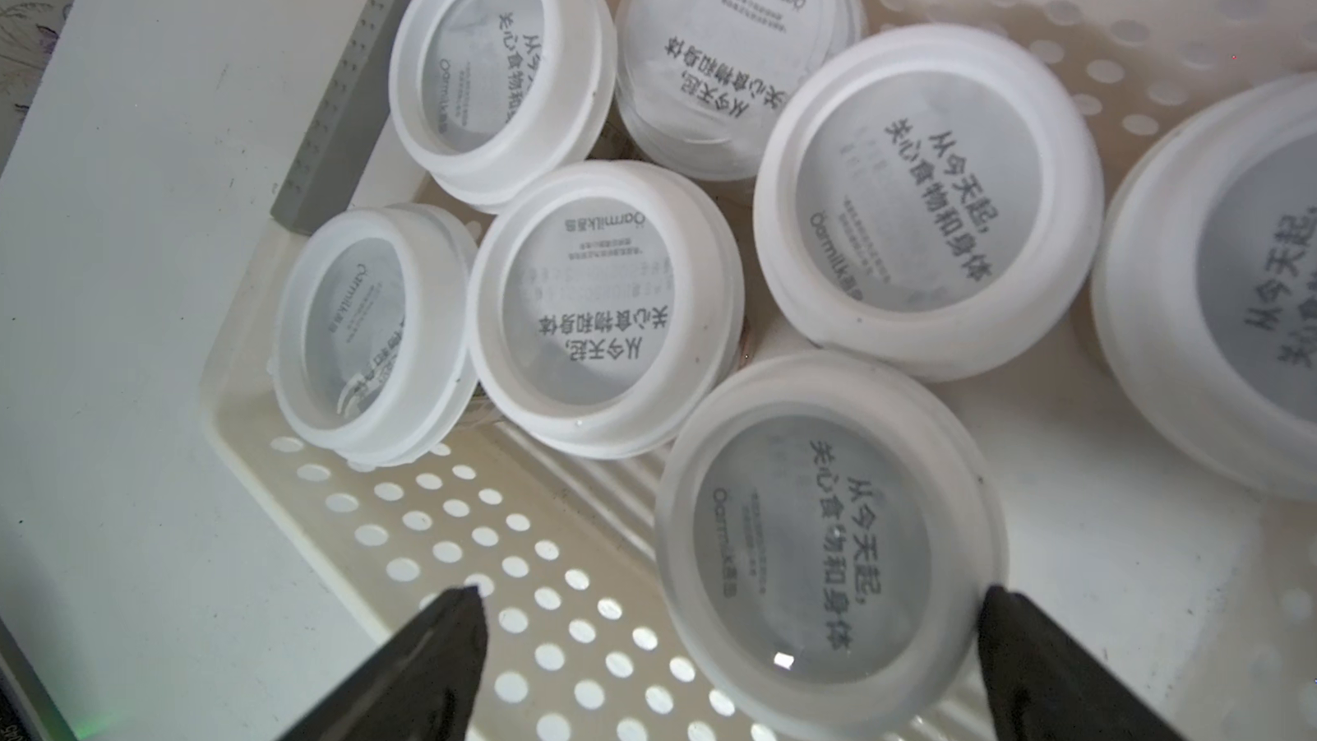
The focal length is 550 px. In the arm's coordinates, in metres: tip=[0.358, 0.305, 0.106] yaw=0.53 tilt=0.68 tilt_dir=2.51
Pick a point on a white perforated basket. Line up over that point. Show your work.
White perforated basket: pixel (1270, 615)
Spot straight below the gripper: (754, 582)
Offset right in the picture ≈ 0.112 m
Offset up in the picture ≈ -0.012 m
Picture right, in the arm's axes = (cos(yaw), sin(yaw)) = (cos(0.53), sin(0.53)) = (0.863, 0.506)
Picture up, in the arm's axes = (-sin(yaw), cos(yaw)) = (-0.506, 0.863)
Move = offset right × picture right + offset up × picture up = 0.112 × (0.863, 0.506) + (-0.012) × (-0.506, 0.863) = (0.103, 0.046) m
Goal = tip + move = (0.358, 0.305) + (0.103, 0.046) = (0.461, 0.351) m
Length of the move = √(0.103² + 0.046²) = 0.113 m
Already lined up (within 0.02 m)? 0.113 ≥ 0.02, so no
